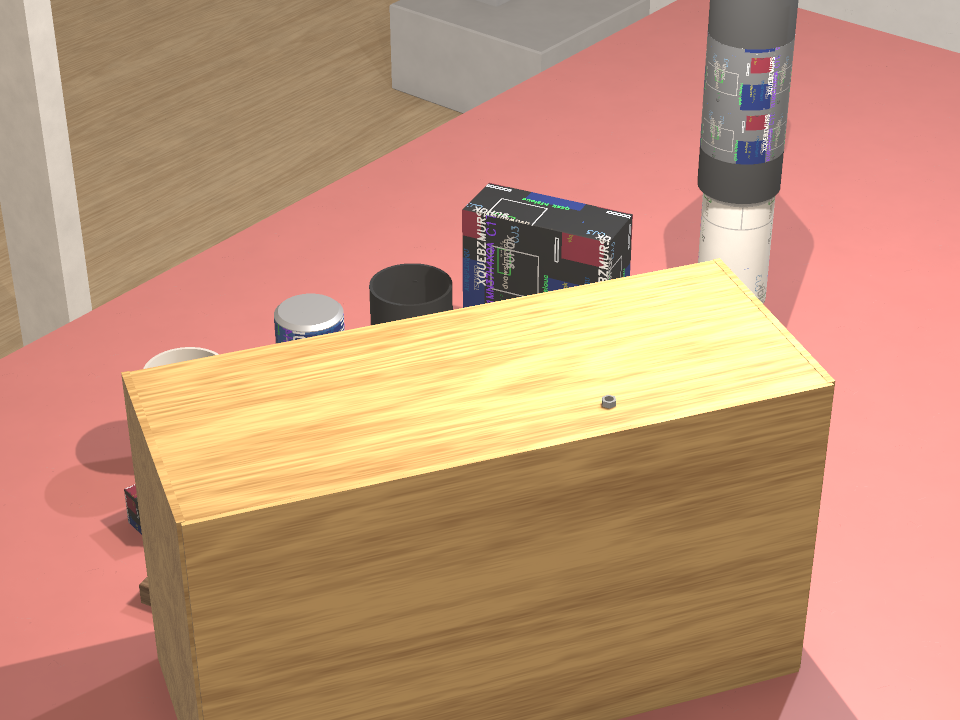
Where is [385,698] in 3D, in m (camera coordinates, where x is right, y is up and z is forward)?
(-0.070, -0.250, 1.377)

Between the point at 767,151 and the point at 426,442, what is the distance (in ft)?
1.694

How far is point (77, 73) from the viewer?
4288 mm

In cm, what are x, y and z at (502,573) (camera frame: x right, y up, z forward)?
(1.6, -15.5, 135.3)

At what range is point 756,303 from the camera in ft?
4.804

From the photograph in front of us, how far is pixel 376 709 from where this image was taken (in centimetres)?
138.0

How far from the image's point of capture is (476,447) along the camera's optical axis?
4.279 ft

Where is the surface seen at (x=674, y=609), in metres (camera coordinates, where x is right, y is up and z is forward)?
(0.150, -0.192, 1.434)

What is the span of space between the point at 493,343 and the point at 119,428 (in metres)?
0.542

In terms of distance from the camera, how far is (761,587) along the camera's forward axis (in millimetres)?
1455

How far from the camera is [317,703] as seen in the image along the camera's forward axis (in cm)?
135.6

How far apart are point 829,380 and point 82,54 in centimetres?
331.4

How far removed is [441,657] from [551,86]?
4.084 feet

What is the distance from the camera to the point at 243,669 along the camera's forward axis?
1.315 m

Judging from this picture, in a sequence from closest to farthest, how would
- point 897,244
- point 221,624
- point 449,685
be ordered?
1. point 221,624
2. point 449,685
3. point 897,244

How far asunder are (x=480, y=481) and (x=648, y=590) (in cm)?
19.3

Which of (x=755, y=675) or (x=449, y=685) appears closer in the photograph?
(x=449, y=685)

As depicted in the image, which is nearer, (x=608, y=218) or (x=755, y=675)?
(x=755, y=675)

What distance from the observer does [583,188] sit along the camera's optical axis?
222.8cm

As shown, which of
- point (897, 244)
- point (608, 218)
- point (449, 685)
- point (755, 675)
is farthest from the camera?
point (897, 244)

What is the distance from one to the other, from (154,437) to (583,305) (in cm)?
35.8

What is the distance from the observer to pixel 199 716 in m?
1.328
